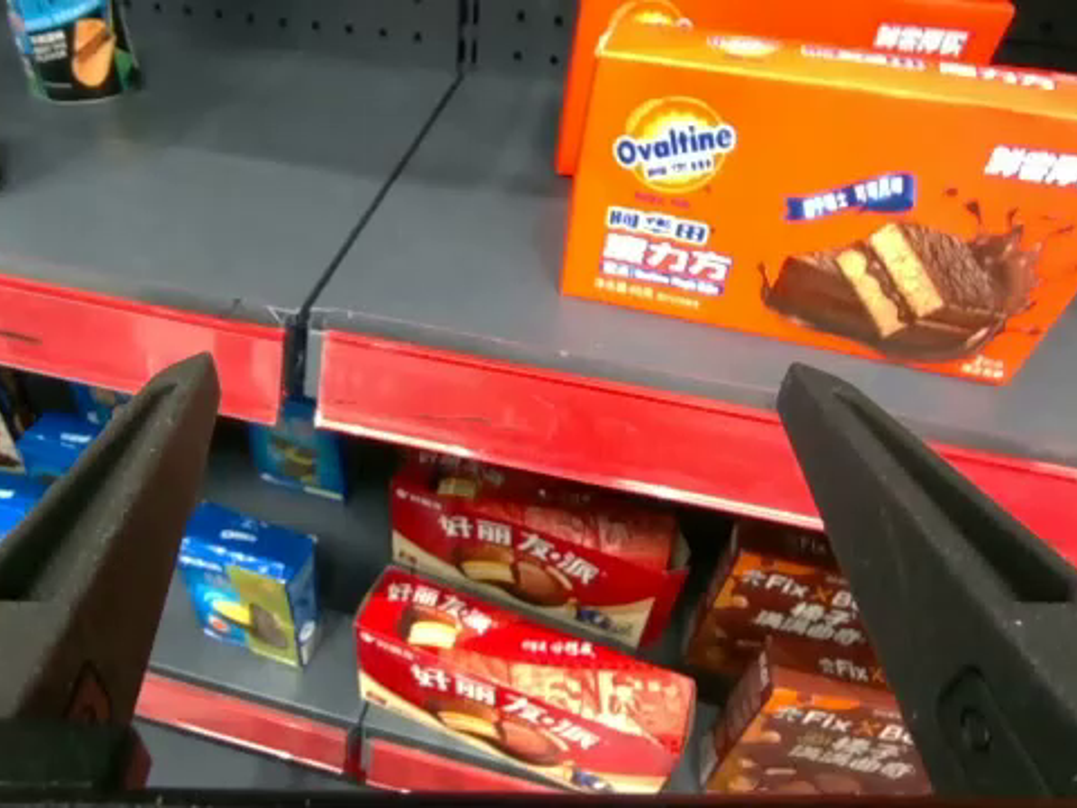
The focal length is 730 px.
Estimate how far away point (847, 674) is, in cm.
46.4
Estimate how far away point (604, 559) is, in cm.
60.9
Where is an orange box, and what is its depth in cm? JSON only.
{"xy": [867, 203], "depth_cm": 25.5}
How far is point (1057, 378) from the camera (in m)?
0.288
